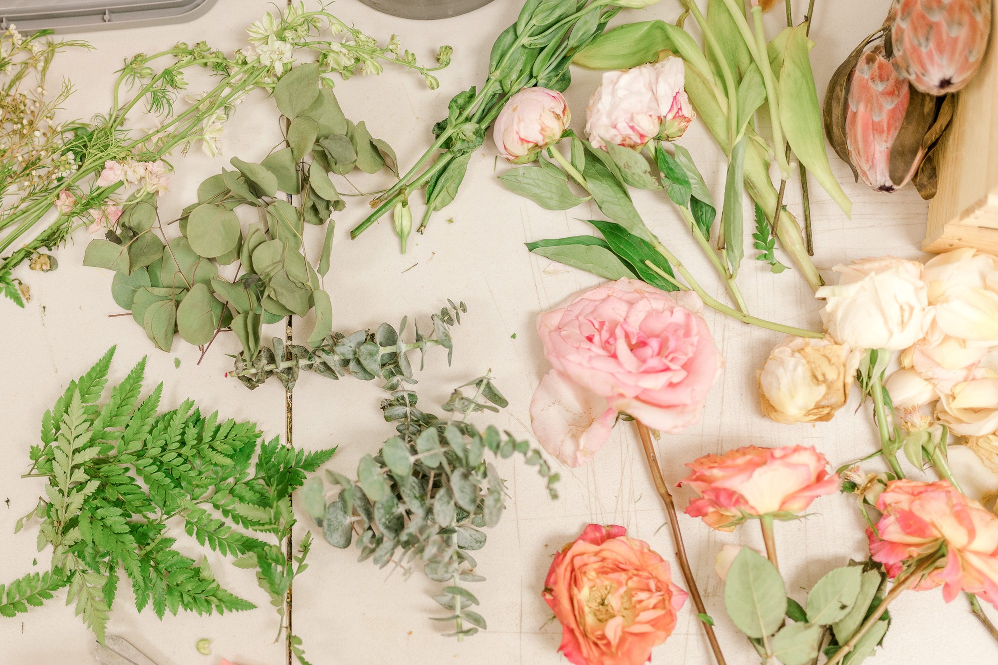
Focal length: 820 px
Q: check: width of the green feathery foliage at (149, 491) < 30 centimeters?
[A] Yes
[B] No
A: [A] Yes
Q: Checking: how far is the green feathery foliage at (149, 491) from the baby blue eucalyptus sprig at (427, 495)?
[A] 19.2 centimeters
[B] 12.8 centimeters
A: [A] 19.2 centimeters
